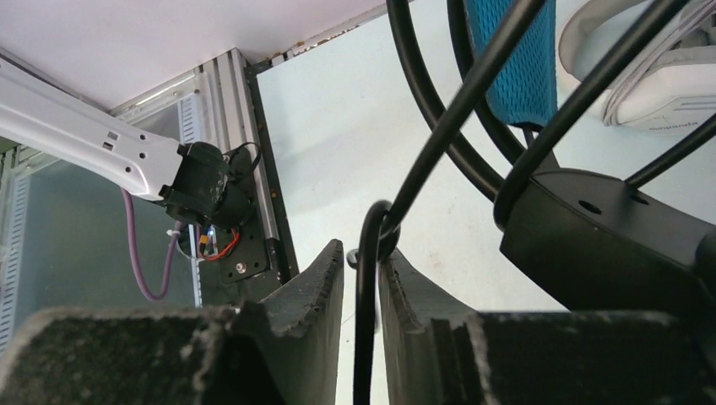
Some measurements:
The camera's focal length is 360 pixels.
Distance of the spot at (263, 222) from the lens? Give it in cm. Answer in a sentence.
The camera sees the spot at (263, 222) at a depth of 49.9 centimeters.

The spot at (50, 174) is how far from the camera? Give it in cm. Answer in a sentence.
Looking through the camera, the spot at (50, 174) is about 68.1 centimeters away.

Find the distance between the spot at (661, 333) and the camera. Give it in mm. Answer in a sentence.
In camera coordinates, the spot at (661, 333) has a depth of 32 millimeters.

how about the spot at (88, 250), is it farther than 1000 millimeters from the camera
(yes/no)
no

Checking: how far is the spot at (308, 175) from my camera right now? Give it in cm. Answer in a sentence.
The estimated depth of the spot at (308, 175) from the camera is 51.1 centimeters.

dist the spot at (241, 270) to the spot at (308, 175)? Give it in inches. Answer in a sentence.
Measured point to point, the spot at (241, 270) and the spot at (308, 175) are 6.1 inches apart.

